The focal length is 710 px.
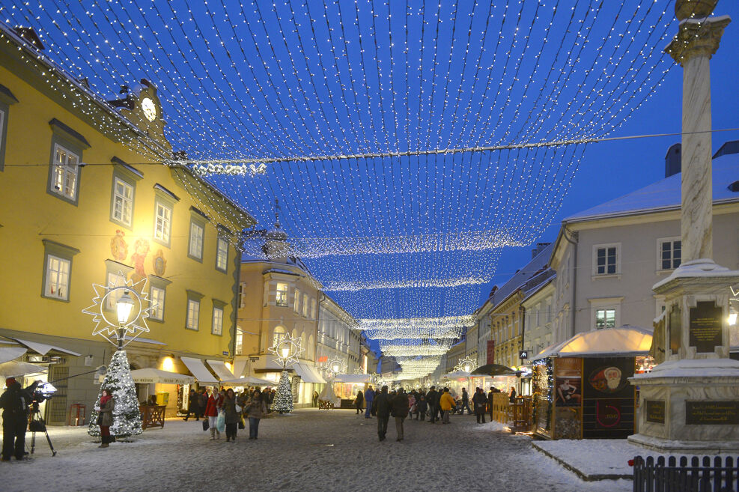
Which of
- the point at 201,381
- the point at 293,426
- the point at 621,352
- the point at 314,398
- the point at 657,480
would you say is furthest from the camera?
the point at 314,398

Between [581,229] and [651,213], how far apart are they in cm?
363

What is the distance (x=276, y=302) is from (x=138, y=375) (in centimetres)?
2513

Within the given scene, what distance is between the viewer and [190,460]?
48.8 ft

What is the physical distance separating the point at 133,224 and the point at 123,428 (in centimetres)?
1174

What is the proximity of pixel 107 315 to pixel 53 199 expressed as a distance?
5359 mm

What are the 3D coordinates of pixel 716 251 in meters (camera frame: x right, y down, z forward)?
(15.19, 0.26, 31.25)

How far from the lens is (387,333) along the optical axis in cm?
6781

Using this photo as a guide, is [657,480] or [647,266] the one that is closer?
[657,480]

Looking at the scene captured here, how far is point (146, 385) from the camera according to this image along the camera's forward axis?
100 ft

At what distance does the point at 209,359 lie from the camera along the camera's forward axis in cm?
3619

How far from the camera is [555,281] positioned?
41625 mm

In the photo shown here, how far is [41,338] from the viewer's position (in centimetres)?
2238

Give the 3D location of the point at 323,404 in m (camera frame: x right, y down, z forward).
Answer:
(-3.36, 11.42, 51.69)

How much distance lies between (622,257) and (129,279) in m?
22.2

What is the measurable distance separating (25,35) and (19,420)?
14.0 meters

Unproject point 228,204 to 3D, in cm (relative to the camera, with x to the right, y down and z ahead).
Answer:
(-758, -226, 3850)

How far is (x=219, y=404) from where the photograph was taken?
68.8 ft

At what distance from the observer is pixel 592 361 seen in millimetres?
19484

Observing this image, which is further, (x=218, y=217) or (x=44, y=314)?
(x=218, y=217)

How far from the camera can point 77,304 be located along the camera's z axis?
2452 cm

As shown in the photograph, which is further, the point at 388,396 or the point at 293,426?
the point at 293,426

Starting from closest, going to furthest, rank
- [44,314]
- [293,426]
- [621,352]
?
1. [621,352]
2. [44,314]
3. [293,426]
